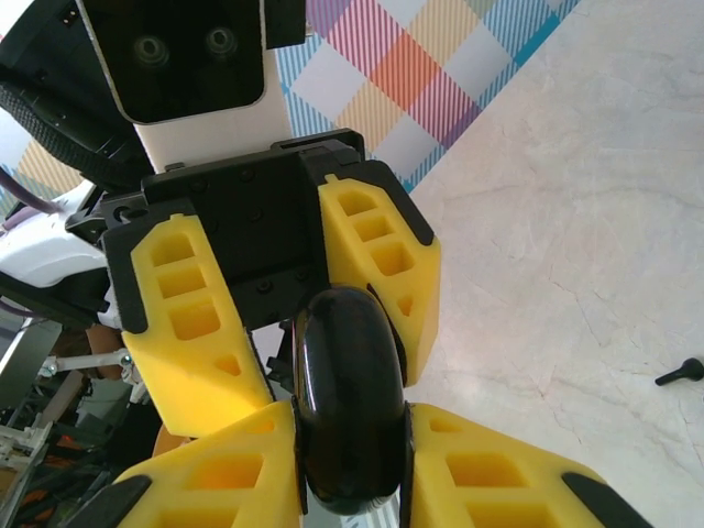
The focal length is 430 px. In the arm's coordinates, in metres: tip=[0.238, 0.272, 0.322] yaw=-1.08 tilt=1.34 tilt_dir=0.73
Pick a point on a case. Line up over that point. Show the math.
Case: at (347, 385)
Going straight down, the gripper lands at: (353, 428)
Offset right in the picture ≈ 0.015 m
Offset up in the picture ≈ -0.002 m
Picture right, in the arm's axes = (cos(yaw), sin(yaw)) = (cos(-1.08), sin(-1.08)) = (0.471, -0.882)
Picture up, in the arm's axes = (-sin(yaw), cos(yaw)) = (0.882, 0.471)
Move = offset right * picture right + offset up * picture up = 0.015 * (0.471, -0.882) + (-0.002) * (0.882, 0.471) = (0.005, -0.014) m
New position = tip + move = (0.238, 0.272) + (0.005, -0.014) = (0.243, 0.258) m
Length of the move = sqrt(0.005^2 + (-0.014)^2) = 0.015 m
Lined up before moving (within 0.02 m)? 0.015 < 0.02, so yes
